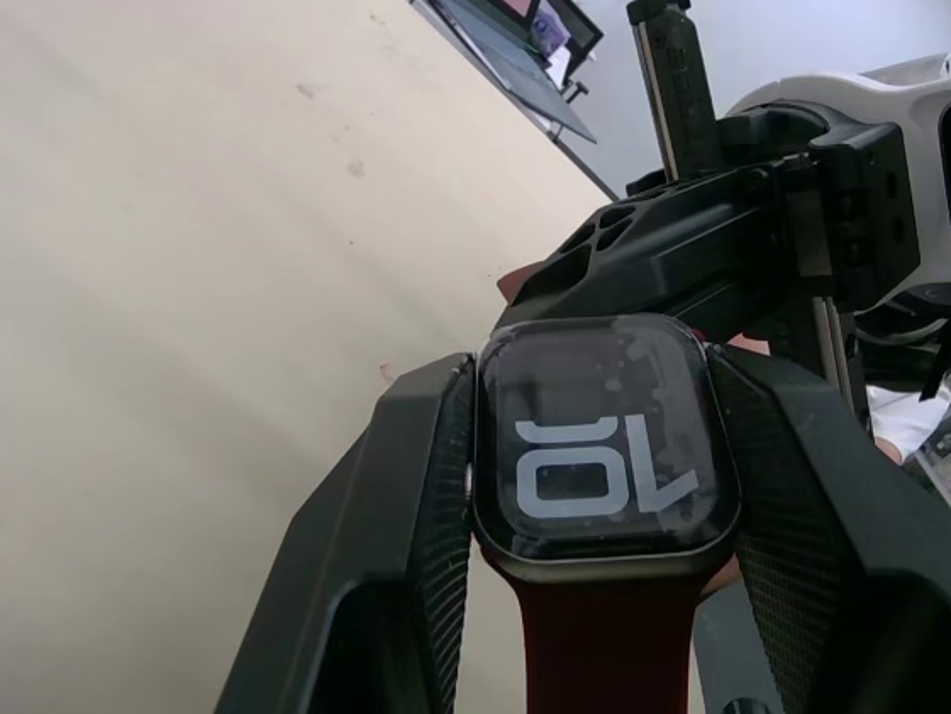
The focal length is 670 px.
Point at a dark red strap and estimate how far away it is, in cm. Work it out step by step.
Position in the image: (604, 645)
Endpoints: (526, 646), (689, 645)
Size in the image = √((689 - 526)² + (646 - 645)²) = 163 px
True size ≈ 2.0 cm
Distance from the camera = focal length × true size / size in the image = 670 × 2.0 / 163 = 8.2 cm
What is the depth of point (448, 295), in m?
0.29
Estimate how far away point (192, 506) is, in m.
0.14
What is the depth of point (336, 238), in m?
0.26
